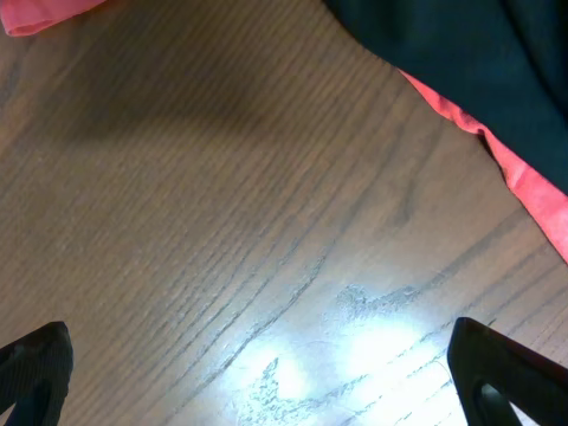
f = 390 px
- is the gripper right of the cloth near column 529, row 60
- No
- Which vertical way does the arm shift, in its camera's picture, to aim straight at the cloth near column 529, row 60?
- Up
